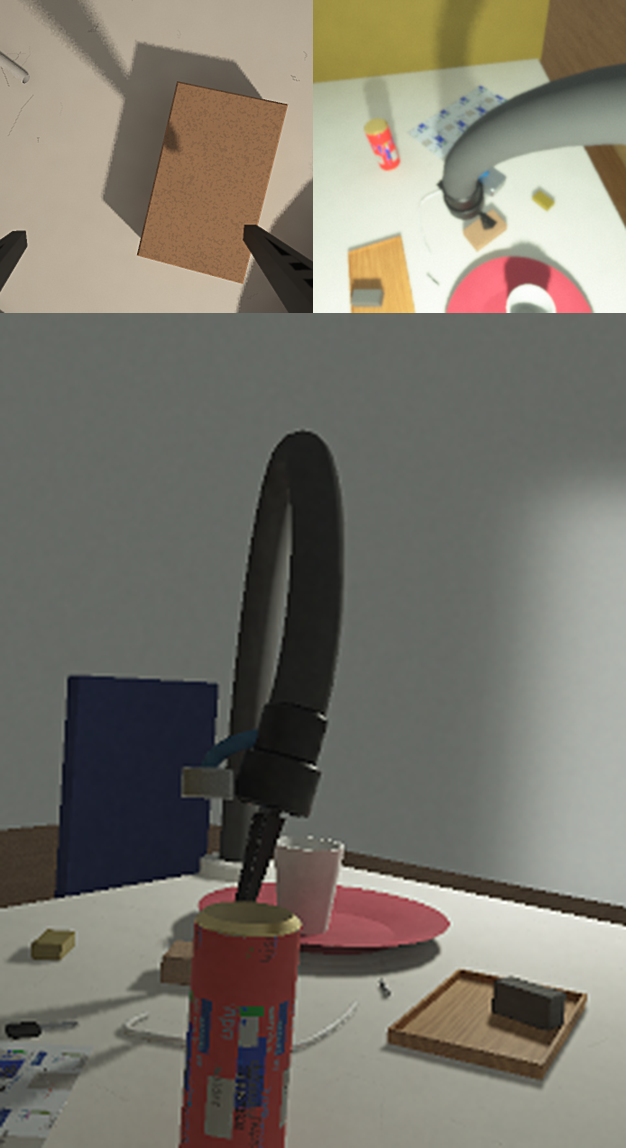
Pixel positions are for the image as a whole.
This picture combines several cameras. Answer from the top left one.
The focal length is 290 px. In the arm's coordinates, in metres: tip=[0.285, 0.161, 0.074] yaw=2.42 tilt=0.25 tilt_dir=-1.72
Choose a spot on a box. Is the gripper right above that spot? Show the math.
Box: pixel (211, 180)
Going straight down, the gripper lands at: (150, 202)
Gap right in the image ≈ 0.029 m
Gap up in the image ≈ 0.014 m
Image right, in the arm's axes = (cos(yaw), sin(yaw)) = (cos(2.42), sin(2.42)) = (-0.751, 0.661)
Image up, in the arm's axes = (-sin(yaw), cos(yaw)) = (-0.661, -0.751)
Move = gap right × image right + gap up × image up = 0.029 × (-0.751, 0.661) + 0.014 × (-0.661, -0.751) = (-0.031, 0.009) m
Target = tip + move = (0.285, 0.161) + (-0.031, 0.009) = (0.254, 0.170) m
Length of the move = √((-0.031)² + 0.009²) = 0.032 m
Lined up (within 0.02 m)? 0.032 ≥ 0.02, so no
